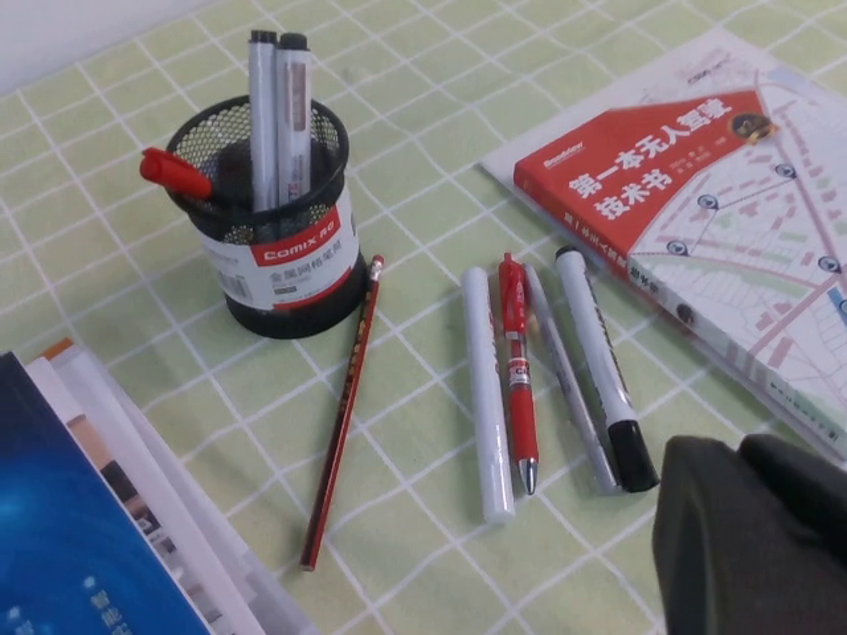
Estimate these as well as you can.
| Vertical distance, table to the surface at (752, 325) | 2 centimeters. |
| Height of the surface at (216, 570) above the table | 3 centimeters. |
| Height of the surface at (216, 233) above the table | 8 centimeters. |
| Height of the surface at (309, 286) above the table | 4 centimeters. |
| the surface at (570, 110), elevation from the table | 0 centimeters. |
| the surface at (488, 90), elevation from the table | 0 centimeters. |
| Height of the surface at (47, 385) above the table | 3 centimeters. |
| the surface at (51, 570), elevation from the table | 4 centimeters. |
